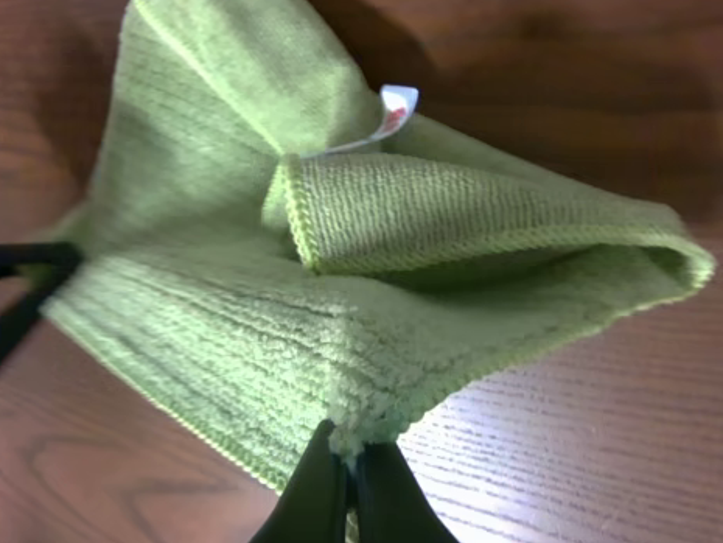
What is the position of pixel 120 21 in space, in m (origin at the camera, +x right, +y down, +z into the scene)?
(-0.135, -0.140, 0.275)

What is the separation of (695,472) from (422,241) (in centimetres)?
14.2

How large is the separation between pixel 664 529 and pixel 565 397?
0.061m

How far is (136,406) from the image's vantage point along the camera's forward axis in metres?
0.319

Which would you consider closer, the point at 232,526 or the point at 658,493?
the point at 658,493

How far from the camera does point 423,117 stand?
207mm

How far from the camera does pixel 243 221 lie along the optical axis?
0.799ft

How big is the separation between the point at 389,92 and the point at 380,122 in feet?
0.056

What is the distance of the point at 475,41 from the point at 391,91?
3.8 centimetres

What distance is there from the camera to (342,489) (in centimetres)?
6.9

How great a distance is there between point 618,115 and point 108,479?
1.224 ft

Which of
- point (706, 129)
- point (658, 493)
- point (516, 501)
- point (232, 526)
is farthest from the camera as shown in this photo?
point (232, 526)

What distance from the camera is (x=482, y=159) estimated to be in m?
0.193

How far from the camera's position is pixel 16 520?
0.410 m

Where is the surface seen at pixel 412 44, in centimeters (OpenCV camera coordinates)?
(2.1, -9.4, 20.8)

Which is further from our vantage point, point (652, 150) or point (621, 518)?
point (621, 518)

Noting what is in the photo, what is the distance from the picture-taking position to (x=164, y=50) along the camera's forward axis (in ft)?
0.833

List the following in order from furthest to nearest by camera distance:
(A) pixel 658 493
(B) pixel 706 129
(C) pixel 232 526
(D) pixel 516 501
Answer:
1. (C) pixel 232 526
2. (D) pixel 516 501
3. (A) pixel 658 493
4. (B) pixel 706 129

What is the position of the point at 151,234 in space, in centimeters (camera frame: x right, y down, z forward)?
(-11.3, -2.0, 26.7)

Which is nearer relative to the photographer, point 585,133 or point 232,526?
point 585,133

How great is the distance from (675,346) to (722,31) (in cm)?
10.7

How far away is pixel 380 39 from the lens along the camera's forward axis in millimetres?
214

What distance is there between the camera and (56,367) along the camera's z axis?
350mm
